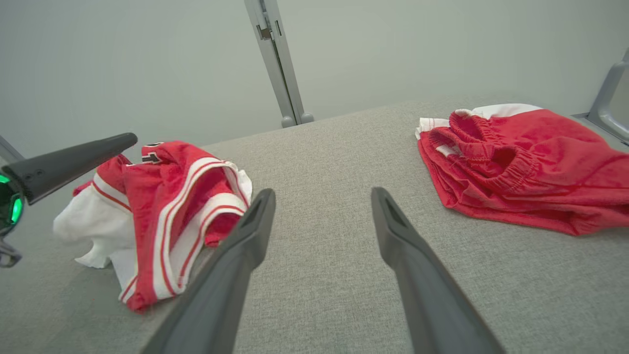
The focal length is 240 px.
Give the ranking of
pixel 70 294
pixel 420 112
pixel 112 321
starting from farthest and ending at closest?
pixel 420 112, pixel 70 294, pixel 112 321

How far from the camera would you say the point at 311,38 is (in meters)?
0.65

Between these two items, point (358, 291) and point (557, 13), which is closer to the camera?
point (358, 291)

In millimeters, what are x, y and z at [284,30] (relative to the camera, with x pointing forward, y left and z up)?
(638, 78, 387)

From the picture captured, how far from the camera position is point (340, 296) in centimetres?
19.3

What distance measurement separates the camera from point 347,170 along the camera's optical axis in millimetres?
303

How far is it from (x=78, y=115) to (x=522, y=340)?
1.12 m

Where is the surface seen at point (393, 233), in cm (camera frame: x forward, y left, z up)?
(8.2, -2.7, -2.0)

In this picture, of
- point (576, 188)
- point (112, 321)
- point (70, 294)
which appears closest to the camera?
point (576, 188)

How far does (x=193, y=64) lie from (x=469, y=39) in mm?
770

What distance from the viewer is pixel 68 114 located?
2.458ft

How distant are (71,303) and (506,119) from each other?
1.692 ft

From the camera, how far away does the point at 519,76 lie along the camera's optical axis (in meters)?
0.71

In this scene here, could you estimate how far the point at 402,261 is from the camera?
0.08 meters

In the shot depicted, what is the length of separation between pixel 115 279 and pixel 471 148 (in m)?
0.38

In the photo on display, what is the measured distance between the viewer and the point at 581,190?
0.615ft

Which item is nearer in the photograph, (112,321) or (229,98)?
(112,321)

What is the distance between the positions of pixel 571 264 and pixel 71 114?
1.17 metres

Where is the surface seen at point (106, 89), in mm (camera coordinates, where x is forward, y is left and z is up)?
(708, 626, 263)

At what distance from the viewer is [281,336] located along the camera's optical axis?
18.1 centimetres

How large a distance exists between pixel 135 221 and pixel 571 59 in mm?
1102

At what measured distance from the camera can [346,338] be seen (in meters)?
0.17

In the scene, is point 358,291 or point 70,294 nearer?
point 358,291
